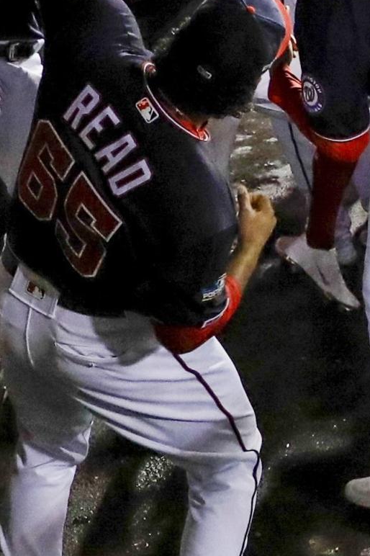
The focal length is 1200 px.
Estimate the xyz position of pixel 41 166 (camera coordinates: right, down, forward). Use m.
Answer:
(-0.35, -0.28, 2.94)

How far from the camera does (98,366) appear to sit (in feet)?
9.82

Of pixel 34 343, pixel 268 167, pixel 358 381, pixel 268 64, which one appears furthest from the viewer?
pixel 268 167

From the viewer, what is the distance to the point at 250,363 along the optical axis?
16.1 ft

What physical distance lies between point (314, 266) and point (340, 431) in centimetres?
107

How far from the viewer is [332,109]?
11.2 feet

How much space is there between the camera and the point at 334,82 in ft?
11.0

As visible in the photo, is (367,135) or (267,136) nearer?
(367,135)

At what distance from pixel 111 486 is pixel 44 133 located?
5.62 ft

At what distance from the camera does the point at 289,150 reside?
5.55 meters

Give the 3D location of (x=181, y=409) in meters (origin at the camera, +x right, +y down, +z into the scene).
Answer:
(-0.01, 0.33, 3.05)

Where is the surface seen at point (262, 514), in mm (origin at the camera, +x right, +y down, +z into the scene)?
(256, 779, 4035)

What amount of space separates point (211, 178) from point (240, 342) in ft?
7.97

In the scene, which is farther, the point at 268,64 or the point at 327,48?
the point at 327,48

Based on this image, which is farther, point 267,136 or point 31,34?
point 267,136

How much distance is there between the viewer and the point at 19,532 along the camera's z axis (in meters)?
3.33

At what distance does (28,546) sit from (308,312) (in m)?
2.18

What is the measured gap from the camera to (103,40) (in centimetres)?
286

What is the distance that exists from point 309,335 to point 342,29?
1.96m

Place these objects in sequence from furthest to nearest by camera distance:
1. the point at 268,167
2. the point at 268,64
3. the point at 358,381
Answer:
the point at 268,167
the point at 358,381
the point at 268,64

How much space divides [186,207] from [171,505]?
175 centimetres

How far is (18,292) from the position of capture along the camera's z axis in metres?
3.10

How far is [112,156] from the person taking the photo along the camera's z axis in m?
2.73
